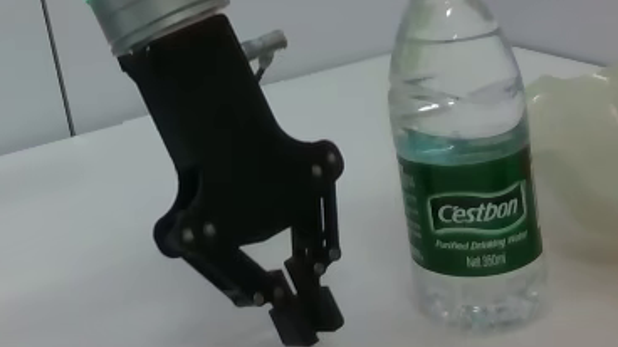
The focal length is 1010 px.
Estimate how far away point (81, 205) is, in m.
0.72
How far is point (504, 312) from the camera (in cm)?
46.0
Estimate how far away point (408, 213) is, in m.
0.48
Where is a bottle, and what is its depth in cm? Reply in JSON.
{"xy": [457, 104], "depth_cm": 44.6}
